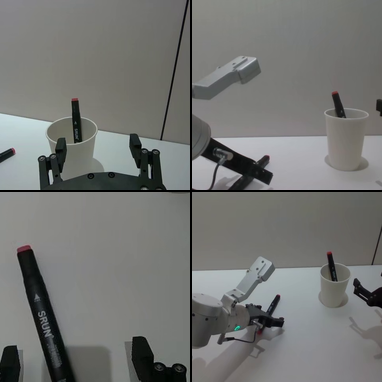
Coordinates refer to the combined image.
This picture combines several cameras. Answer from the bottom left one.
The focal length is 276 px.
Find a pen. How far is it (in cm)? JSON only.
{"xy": [43, 319], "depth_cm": 18.8}
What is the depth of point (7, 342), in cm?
19.6
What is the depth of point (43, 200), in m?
0.253
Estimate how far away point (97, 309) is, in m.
0.202
